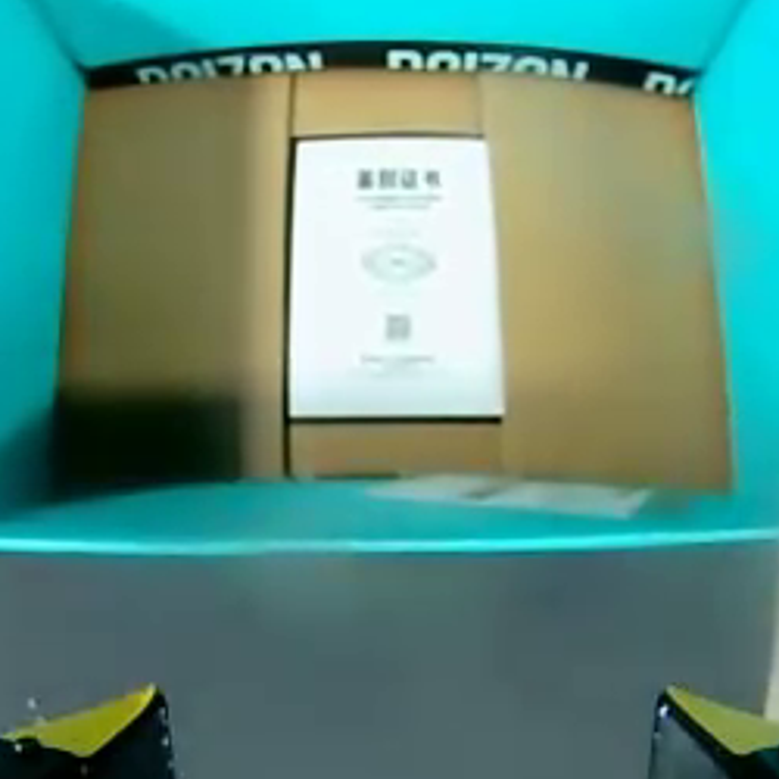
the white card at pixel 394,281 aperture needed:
11.2 centimeters
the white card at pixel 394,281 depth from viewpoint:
34.6 centimeters
